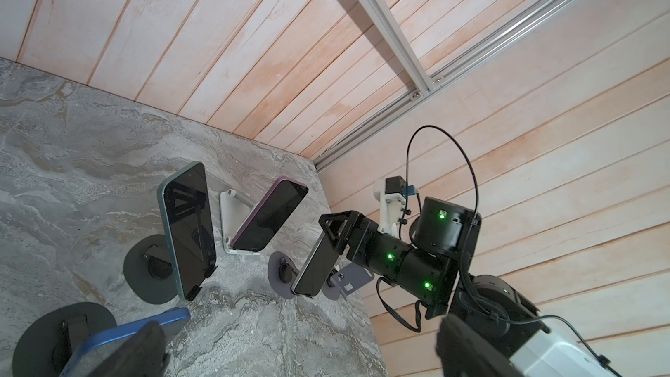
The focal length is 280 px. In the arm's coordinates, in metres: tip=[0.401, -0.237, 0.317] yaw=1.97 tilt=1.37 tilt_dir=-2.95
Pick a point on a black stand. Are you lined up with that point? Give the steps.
Black stand: pixel (36, 347)
Spot straight below the gripper: below the picture
Gap right in the picture ≈ -0.038 m
Gap up in the picture ≈ 0.055 m
Picture right, in the arm's axes = (cos(yaw), sin(yaw)) = (cos(1.97), sin(1.97)) = (-0.389, 0.921)
Picture up, in the arm's axes = (-sin(yaw), cos(yaw)) = (-0.921, -0.389)
Move = gap right · picture right + gap up · picture up = -0.038 · (-0.389, 0.921) + 0.055 · (-0.921, -0.389) = (-0.036, -0.056) m
Goal = tip + move = (0.401, -0.237) + (-0.036, -0.056) = (0.365, -0.293) m
Distance to move = √((-0.036)² + (-0.056)²) = 0.067 m
Lined up (within 0.02 m)? 0.067 ≥ 0.02, so no
